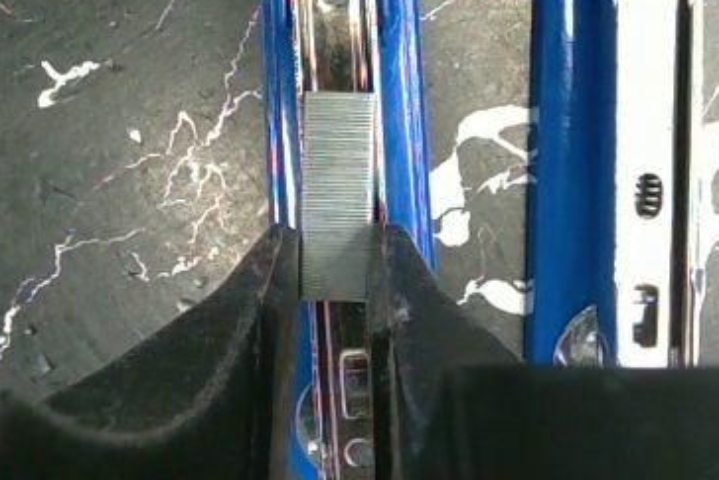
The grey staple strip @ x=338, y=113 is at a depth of 149 mm.
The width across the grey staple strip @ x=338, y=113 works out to 12 mm.
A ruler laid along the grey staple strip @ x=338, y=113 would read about 36 mm.
